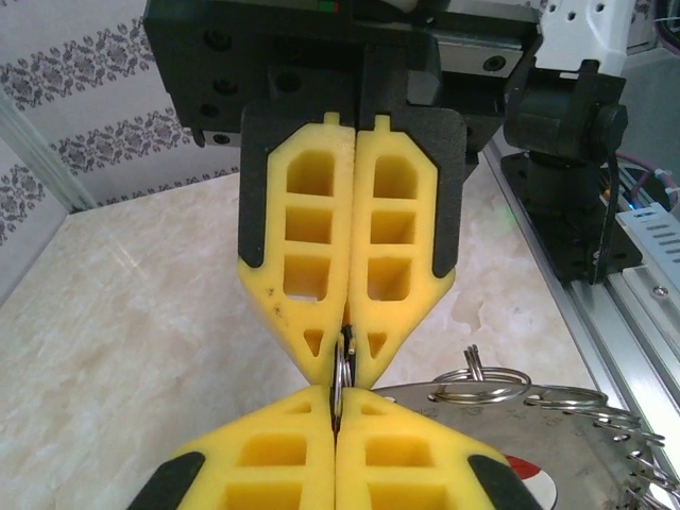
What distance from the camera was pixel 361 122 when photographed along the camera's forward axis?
98 mm

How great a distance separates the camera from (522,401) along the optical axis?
0.115 meters

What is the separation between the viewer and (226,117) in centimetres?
12.7

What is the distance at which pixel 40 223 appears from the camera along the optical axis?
740 millimetres

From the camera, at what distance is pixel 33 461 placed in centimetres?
39.2

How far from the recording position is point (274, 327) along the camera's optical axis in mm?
98

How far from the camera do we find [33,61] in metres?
0.647

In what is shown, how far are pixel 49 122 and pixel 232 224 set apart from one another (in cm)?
42.2

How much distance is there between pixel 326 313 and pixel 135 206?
0.702 meters

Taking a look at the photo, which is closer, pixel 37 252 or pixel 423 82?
pixel 423 82

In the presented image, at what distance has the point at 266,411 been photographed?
7.9 cm

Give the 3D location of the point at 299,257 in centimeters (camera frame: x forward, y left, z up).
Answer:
(9.7, 0.8, 0.0)

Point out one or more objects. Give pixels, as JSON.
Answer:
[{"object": "keyring", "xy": [339, 385]}]

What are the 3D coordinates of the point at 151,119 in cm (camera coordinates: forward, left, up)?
(71.0, 31.0, 23.8)

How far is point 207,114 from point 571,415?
0.139 m

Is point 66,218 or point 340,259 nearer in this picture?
point 340,259

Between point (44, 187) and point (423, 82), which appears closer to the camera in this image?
point (423, 82)

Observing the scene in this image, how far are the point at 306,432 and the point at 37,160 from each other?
2.881 feet
